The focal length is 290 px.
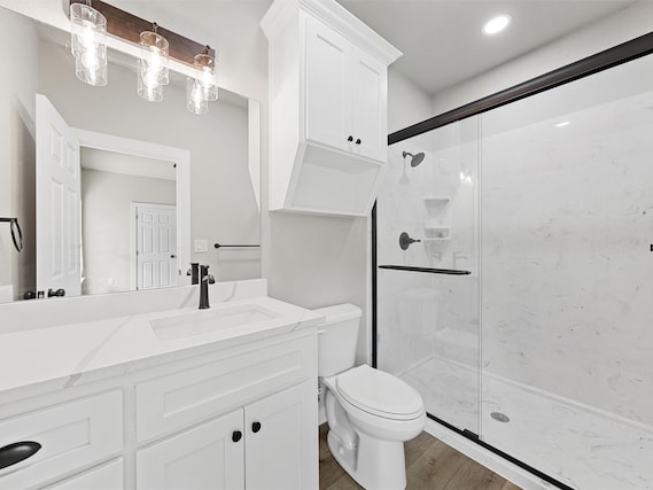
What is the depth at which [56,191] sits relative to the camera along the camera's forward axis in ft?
3.29

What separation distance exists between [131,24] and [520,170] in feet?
8.11

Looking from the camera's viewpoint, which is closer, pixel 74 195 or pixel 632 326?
pixel 74 195

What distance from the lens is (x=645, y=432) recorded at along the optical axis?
1663mm

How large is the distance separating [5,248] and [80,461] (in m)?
0.72

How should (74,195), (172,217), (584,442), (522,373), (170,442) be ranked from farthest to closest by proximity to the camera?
(522,373) > (584,442) > (172,217) > (74,195) > (170,442)

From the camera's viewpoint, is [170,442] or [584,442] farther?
[584,442]

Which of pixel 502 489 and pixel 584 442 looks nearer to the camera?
pixel 502 489

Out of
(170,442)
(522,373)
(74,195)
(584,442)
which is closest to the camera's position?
(170,442)

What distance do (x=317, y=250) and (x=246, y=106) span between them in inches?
34.5

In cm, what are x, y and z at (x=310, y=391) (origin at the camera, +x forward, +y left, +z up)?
(109, 6, -55)

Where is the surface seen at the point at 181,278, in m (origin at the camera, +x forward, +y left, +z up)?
(1.28, 0.65, -0.15)

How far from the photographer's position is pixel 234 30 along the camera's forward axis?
143cm

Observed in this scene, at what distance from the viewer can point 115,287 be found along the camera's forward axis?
3.65 ft

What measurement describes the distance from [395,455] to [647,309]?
1.69m

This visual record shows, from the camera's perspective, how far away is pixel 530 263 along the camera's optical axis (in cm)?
214

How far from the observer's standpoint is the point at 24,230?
36.9 inches

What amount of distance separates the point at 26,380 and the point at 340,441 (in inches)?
55.9

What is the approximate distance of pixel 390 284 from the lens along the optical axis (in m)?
2.18

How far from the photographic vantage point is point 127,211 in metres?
1.16

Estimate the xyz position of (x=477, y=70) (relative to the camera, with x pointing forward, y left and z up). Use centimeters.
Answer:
(233, -120, 139)

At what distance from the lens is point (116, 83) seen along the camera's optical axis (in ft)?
3.71

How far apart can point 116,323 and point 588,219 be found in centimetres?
265
